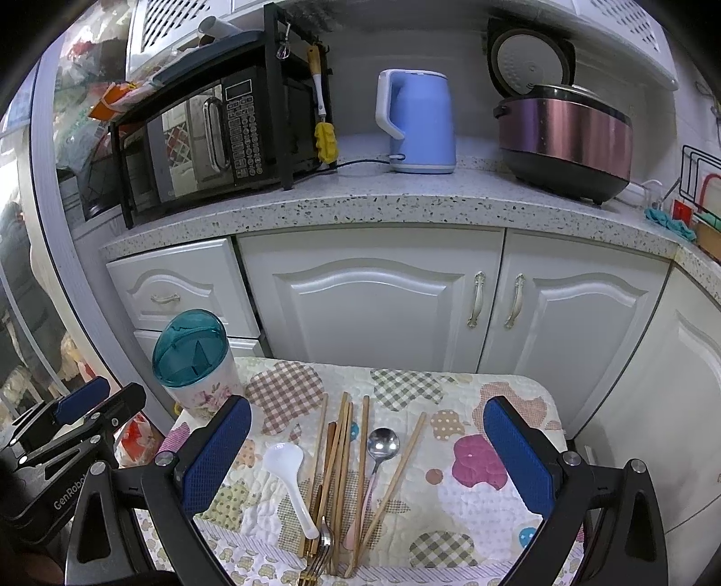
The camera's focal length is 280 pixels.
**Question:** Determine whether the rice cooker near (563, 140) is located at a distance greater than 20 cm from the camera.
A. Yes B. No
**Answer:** A. Yes

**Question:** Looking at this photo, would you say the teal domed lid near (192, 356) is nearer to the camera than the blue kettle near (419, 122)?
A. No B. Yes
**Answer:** B. Yes

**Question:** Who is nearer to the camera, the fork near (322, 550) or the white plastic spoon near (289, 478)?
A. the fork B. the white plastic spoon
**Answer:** A. the fork

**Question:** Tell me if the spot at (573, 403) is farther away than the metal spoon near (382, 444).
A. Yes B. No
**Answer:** A. Yes

